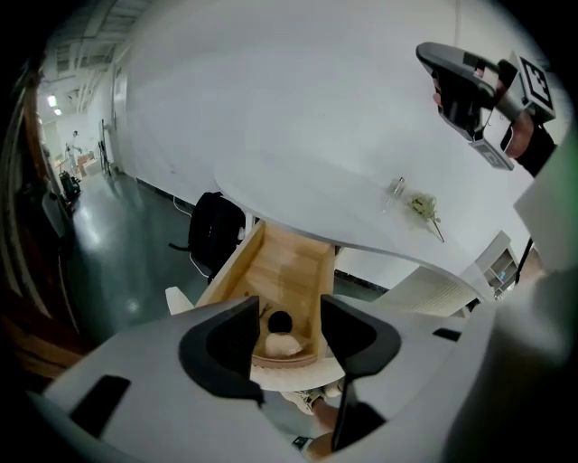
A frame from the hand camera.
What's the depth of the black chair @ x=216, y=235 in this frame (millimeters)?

Around 733 mm.

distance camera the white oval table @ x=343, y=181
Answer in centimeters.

43.6 cm from the camera.

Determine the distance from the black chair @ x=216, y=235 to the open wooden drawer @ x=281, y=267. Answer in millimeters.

Close to 522 mm.

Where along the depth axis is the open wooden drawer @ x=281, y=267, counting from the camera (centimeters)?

Maybe 39.8 cm.

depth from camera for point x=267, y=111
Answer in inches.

The depth is 22.4 in.

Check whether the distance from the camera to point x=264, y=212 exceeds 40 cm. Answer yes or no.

No.

